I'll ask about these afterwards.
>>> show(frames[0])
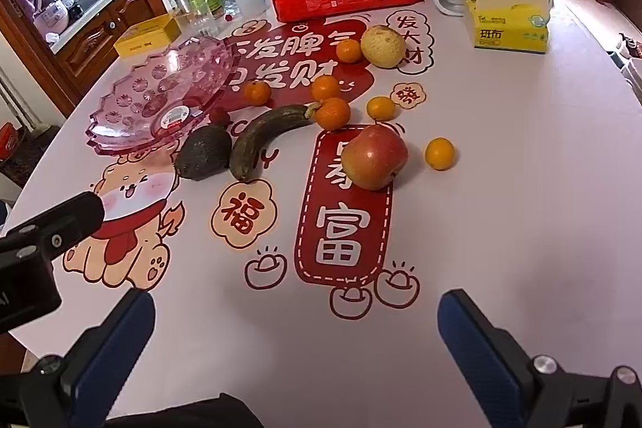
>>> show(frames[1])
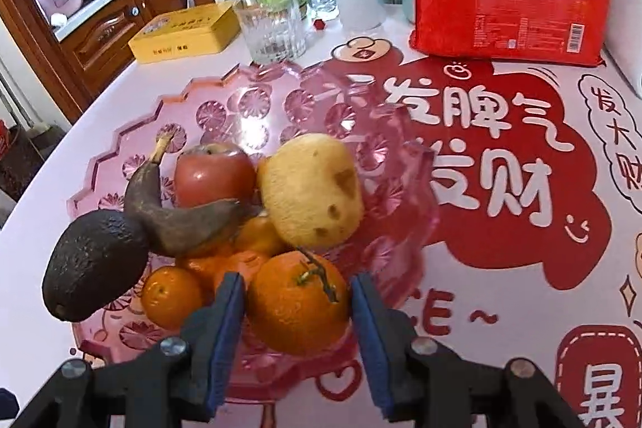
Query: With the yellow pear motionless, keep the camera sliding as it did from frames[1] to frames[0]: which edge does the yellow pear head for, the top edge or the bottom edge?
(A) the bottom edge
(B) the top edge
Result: B
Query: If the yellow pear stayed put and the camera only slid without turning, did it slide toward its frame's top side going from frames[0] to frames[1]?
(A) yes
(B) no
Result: A
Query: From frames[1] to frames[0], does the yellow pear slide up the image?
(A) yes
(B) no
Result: A
